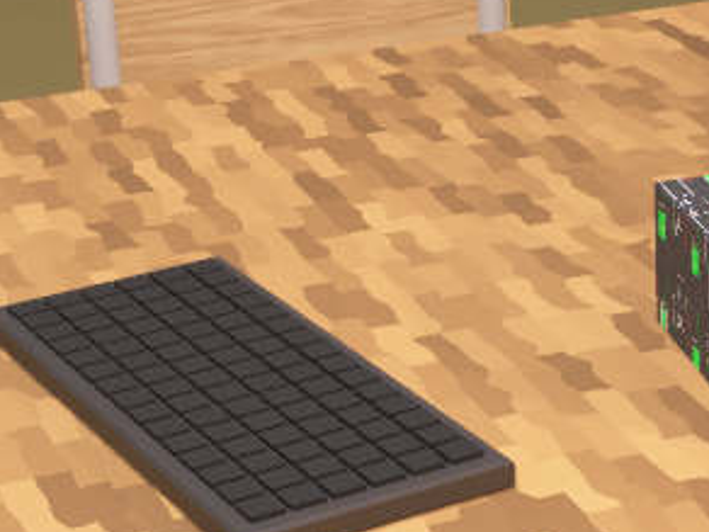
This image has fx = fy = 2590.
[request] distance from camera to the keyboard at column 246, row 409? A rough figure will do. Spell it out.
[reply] one hundred seventeen centimetres
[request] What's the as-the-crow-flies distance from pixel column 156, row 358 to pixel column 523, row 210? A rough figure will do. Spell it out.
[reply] twenty-nine centimetres
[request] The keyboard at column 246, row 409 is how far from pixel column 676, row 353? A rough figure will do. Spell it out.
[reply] twenty-two centimetres
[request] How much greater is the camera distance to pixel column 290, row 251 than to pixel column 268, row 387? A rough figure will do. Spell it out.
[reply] twenty-one centimetres
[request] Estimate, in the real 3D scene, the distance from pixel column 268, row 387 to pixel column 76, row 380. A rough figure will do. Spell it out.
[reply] nine centimetres
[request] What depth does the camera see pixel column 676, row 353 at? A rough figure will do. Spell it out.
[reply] one hundred twenty-four centimetres
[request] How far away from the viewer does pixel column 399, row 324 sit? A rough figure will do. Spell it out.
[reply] one hundred thirty centimetres
